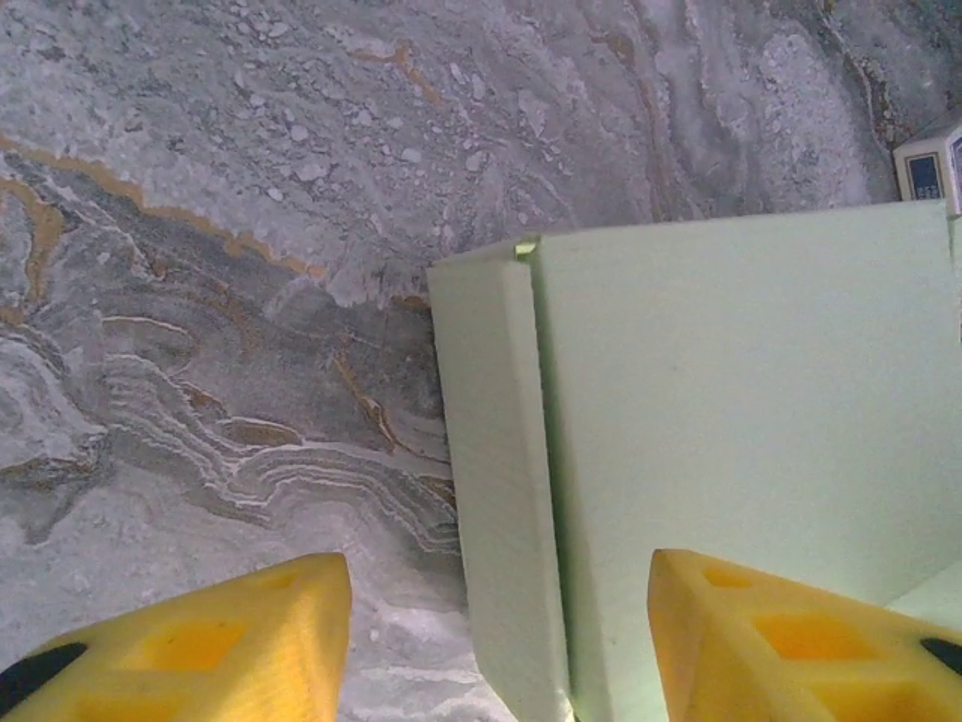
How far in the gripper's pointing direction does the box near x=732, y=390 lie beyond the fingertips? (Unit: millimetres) 43 mm
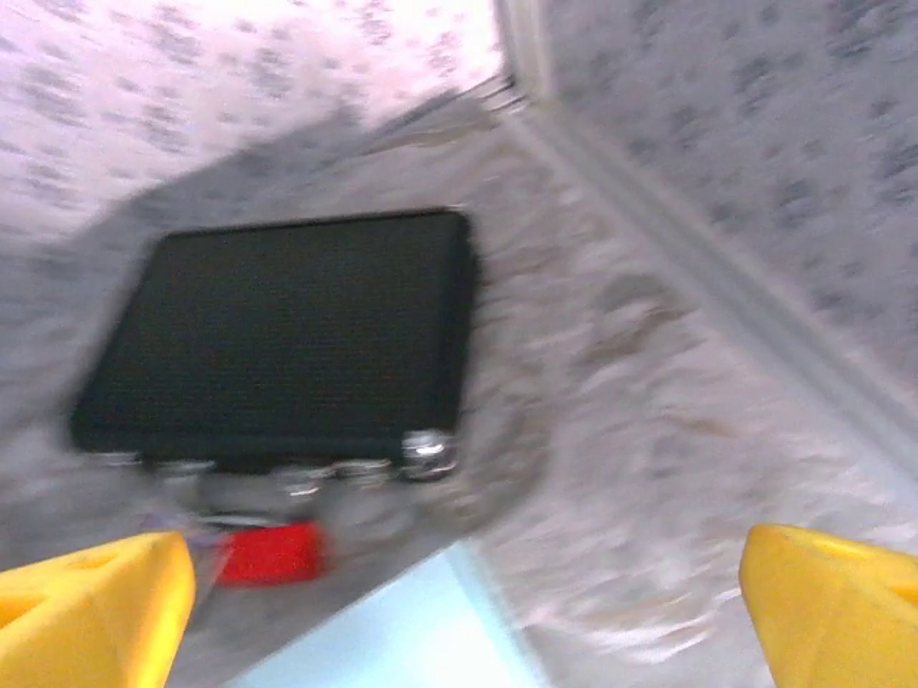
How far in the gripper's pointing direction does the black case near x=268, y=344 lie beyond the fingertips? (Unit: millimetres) 280 mm
